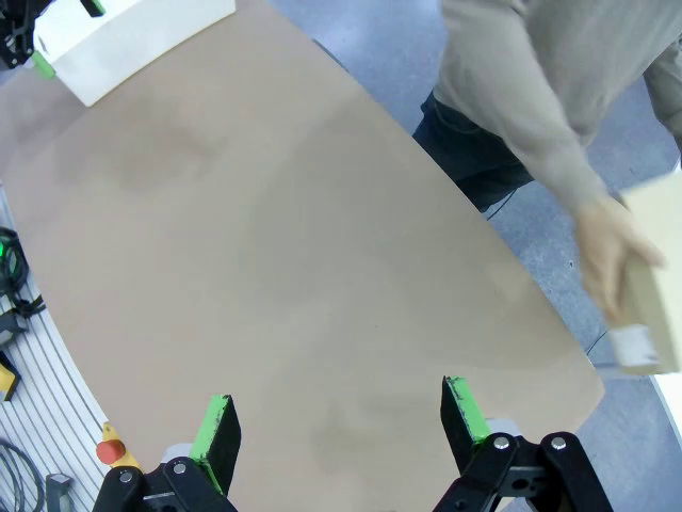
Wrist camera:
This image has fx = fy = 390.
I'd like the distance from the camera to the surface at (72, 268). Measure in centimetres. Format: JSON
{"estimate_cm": 48.5}
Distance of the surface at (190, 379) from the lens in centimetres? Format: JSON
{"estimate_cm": 46.4}
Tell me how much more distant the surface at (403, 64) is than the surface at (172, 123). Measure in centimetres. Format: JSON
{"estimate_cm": 119.8}
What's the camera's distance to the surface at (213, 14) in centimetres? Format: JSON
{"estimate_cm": 57.1}
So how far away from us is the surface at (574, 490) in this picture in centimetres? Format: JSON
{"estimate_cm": 6.8}
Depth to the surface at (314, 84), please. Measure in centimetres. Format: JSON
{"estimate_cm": 56.7}
